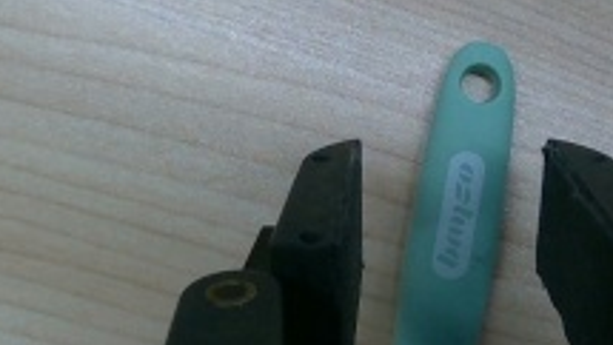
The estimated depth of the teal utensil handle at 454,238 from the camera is 5 inches.
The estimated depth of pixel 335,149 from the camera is 4 inches.
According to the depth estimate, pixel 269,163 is 5 inches from the camera.
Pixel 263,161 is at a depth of 5 inches.
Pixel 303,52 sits 5 inches from the camera.
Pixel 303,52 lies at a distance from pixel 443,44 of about 1 inch.
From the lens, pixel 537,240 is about 5 inches away.
